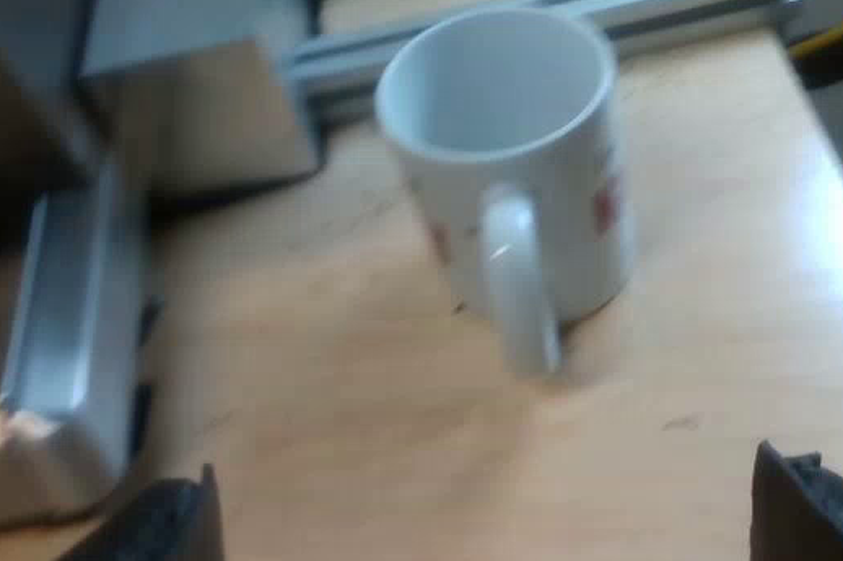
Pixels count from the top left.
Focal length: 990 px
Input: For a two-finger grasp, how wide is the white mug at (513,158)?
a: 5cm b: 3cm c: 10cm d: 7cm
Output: d: 7cm
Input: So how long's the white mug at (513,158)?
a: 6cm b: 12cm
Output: b: 12cm
